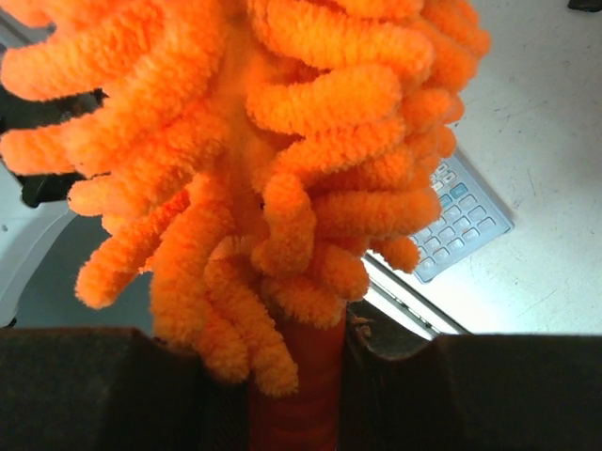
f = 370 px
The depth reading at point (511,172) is 0.272 m.
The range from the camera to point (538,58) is 0.252 m.
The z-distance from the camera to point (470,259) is 0.295 m.
